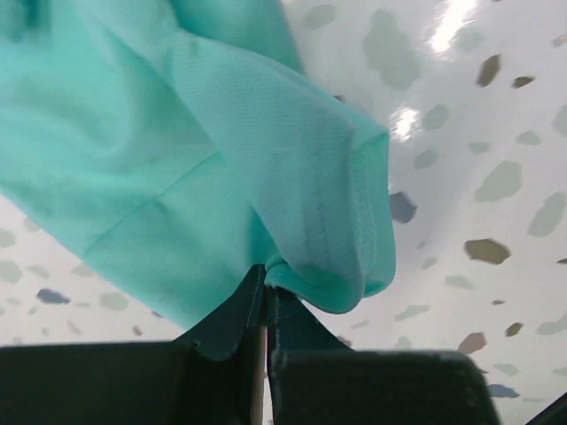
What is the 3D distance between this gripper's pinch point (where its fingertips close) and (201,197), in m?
0.05

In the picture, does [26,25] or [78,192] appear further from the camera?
[78,192]

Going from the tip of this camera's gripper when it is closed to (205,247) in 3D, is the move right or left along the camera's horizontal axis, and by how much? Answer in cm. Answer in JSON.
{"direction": "left", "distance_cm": 3.3}

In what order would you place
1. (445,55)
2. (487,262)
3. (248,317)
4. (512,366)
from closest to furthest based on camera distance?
(248,317)
(445,55)
(487,262)
(512,366)

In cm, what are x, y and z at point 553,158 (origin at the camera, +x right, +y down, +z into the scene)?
(10.1, -2.2, 13.0)

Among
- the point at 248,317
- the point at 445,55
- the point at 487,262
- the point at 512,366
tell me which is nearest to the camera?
the point at 248,317

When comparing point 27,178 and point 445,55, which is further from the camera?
point 27,178

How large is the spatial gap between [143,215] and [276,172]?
7.7 cm

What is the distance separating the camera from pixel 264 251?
0.16m

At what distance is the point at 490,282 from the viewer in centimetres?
16.3

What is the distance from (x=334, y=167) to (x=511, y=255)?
9.2 cm

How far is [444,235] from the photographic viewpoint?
153 millimetres

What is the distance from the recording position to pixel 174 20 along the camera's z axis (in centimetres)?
12.5

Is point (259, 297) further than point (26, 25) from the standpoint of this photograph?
No

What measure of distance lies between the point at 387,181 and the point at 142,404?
0.424 feet

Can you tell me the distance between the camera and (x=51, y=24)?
133 mm

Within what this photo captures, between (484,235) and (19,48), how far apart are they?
0.687ft

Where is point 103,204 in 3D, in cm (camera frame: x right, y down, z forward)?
(-9.4, -0.5, 17.3)

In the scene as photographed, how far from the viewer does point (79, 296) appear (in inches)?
8.22

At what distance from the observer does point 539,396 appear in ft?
0.64

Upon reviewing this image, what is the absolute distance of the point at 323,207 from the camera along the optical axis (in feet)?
0.47

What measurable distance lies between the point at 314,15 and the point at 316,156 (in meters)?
0.05

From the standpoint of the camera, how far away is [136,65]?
13.4 cm

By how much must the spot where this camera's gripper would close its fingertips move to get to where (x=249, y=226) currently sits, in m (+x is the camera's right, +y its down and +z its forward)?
(-0.010, -0.019, 0.009)

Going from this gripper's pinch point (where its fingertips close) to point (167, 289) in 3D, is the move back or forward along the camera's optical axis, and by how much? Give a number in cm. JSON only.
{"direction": "forward", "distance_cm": 3.8}

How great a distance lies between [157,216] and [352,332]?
0.397ft

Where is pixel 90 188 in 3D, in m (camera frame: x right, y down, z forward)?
(-0.098, -0.013, 0.170)
